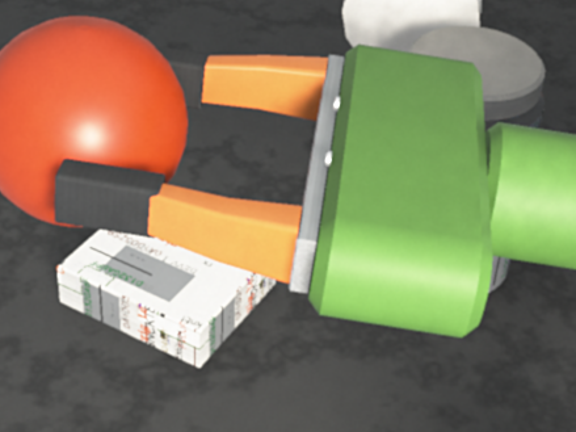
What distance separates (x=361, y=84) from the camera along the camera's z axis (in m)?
0.389

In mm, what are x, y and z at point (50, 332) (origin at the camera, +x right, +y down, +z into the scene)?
(-121, 59, 608)

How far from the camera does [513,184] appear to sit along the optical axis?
355 millimetres

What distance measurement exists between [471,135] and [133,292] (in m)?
0.271

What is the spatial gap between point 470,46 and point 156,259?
193mm

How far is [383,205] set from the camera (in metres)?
0.333

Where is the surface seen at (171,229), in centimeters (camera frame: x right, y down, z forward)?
(-3.4, 0.4, 34.2)

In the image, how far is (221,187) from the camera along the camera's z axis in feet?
2.323

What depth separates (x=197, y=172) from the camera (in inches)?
28.27

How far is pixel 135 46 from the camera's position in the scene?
1.189 ft

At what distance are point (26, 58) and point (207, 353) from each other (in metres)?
0.272

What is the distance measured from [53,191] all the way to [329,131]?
0.288 ft

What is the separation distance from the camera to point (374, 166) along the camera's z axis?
0.349 meters

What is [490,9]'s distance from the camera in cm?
89.2
